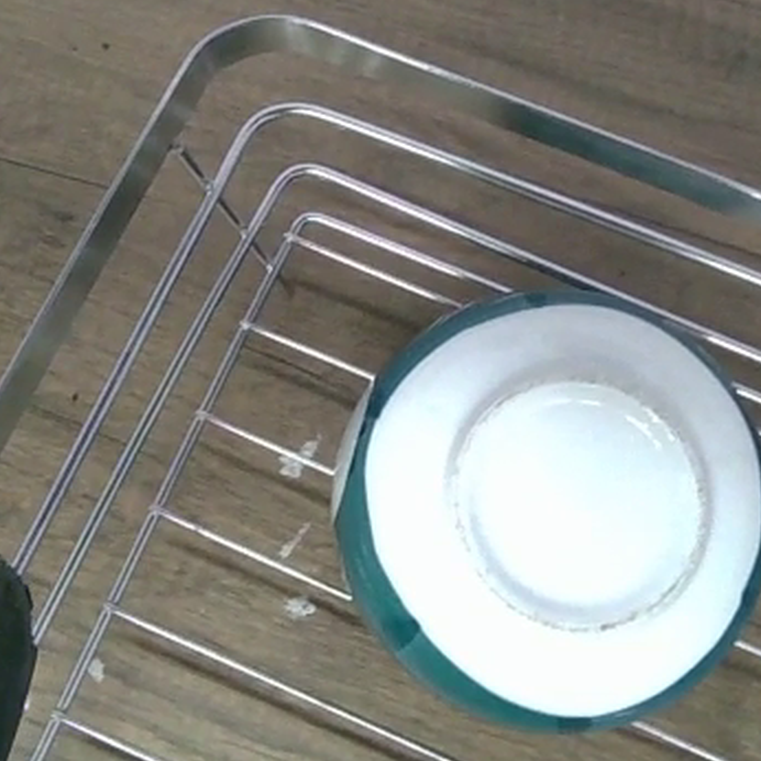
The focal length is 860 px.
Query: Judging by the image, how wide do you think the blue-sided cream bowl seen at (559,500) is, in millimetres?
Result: 100
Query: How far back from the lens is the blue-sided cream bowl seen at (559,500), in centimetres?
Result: 19
